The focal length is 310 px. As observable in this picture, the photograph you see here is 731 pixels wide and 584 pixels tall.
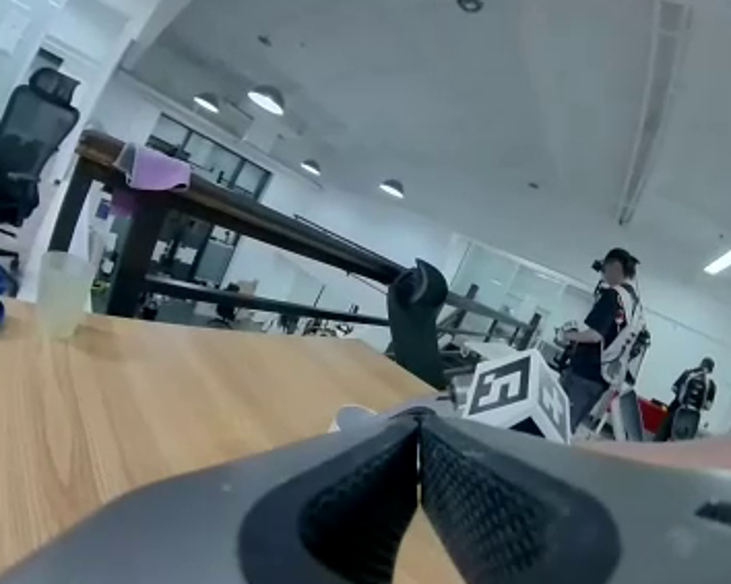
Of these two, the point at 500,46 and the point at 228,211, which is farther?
the point at 500,46

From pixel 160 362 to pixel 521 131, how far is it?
4578 mm

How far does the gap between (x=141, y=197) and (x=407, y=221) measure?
18.006 feet

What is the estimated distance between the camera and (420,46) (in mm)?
2961

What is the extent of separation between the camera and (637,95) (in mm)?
1964

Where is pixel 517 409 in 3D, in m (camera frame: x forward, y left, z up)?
(0.185, -0.098, -0.080)

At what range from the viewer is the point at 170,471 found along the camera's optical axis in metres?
0.28

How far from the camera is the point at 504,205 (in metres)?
4.94

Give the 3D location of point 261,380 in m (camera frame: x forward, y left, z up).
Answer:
(0.538, 0.183, -0.156)

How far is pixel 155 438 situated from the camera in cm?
30.9

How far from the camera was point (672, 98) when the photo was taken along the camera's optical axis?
158.6cm

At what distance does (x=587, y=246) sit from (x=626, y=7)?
3.80 m

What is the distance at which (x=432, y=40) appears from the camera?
277.7cm

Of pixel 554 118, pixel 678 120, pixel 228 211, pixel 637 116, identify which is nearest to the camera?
pixel 228 211

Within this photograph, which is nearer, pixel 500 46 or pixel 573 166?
pixel 500 46

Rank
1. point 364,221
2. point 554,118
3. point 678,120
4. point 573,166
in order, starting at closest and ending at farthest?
point 678,120 → point 554,118 → point 573,166 → point 364,221

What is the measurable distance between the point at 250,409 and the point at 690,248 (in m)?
6.23

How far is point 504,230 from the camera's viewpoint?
16.234 feet

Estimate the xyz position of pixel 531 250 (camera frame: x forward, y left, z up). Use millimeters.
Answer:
(4733, -2781, 673)

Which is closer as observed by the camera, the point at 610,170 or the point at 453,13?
the point at 453,13

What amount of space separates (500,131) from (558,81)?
1387 millimetres

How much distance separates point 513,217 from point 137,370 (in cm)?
549.4

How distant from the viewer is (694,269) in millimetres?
3390
